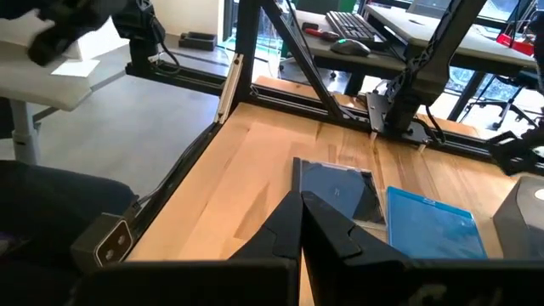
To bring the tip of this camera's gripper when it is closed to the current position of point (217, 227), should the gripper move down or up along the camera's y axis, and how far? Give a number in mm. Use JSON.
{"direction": "down", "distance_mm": 75}

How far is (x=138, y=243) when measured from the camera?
31.6 cm

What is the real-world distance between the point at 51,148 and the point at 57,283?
1668 millimetres

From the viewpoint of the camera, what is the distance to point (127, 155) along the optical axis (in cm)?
160.7

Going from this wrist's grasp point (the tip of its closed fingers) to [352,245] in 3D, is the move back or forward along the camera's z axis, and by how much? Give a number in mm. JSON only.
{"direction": "back", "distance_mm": 46}

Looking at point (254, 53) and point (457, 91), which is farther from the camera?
point (457, 91)

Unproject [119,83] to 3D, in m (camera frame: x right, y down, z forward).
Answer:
(-1.307, -0.589, 2.288)

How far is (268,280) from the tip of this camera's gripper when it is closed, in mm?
75

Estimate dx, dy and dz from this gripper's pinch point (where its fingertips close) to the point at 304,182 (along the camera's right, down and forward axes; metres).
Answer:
(0.037, 0.027, 0.338)

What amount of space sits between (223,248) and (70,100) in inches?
33.58

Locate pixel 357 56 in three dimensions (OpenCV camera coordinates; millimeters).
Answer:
(259, -307, 864)

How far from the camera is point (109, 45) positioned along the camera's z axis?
110.39 inches

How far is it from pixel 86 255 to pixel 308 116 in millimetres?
483

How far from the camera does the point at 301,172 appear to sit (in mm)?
465

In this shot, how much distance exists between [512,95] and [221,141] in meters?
3.54

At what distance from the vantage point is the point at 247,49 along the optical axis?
0.57 m

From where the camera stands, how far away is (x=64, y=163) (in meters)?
1.49

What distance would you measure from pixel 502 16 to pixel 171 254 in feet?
11.93

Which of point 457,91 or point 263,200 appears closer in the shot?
point 263,200

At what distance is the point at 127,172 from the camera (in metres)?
1.50

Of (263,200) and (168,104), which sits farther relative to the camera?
(168,104)

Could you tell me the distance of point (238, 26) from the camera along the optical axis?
21.29 inches

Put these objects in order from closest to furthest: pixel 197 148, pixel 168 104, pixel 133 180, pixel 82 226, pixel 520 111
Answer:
pixel 82 226, pixel 197 148, pixel 133 180, pixel 168 104, pixel 520 111

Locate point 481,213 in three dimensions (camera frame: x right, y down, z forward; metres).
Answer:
(0.346, 0.100, 0.457)

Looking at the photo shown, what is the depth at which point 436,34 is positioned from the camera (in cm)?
48.1

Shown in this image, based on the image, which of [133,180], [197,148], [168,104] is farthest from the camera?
[168,104]

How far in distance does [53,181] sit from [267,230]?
18.54 inches
